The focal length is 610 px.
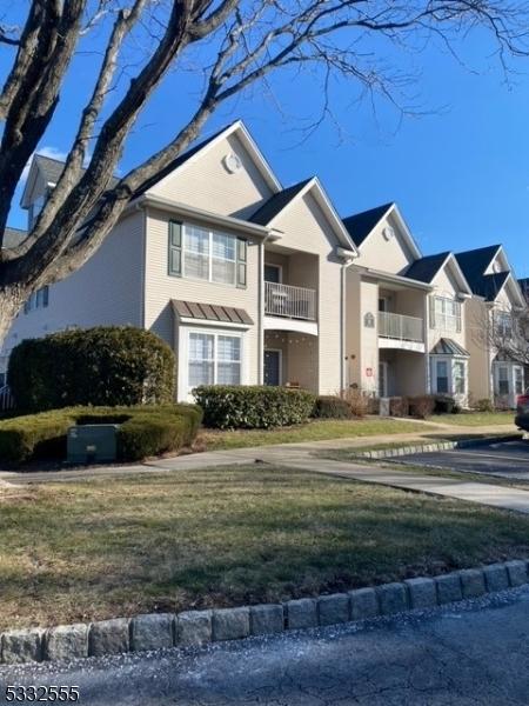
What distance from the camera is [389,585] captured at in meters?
4.71

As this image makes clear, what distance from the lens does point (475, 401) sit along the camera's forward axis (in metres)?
33.1

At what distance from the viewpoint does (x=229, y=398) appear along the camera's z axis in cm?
1708

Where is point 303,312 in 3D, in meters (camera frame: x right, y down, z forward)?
(1.56, -1.60, 24.06)

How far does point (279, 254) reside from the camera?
25062mm

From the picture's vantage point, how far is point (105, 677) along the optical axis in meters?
3.54

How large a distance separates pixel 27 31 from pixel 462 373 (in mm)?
27898

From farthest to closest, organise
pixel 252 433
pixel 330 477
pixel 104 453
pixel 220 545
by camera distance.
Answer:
pixel 252 433 → pixel 104 453 → pixel 330 477 → pixel 220 545

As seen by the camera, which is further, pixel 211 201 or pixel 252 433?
pixel 211 201

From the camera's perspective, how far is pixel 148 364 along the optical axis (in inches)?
612

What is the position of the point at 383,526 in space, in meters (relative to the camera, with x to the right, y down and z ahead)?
(1.24, 1.80, 6.33)

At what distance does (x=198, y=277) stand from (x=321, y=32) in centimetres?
1090

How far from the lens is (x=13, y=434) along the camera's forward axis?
1191 cm

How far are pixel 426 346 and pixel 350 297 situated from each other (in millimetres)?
5545

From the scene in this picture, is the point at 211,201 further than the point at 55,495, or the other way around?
the point at 211,201

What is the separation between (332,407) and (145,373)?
7.78 meters

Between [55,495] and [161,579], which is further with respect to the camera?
[55,495]

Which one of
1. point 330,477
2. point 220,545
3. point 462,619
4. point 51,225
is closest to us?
point 462,619

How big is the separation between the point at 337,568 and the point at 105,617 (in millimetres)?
1907

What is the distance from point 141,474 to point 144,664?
6352mm

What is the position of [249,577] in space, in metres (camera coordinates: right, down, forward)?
(-0.11, 1.73, 4.71)

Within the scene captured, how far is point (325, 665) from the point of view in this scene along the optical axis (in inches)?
146

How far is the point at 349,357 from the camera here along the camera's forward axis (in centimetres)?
2666
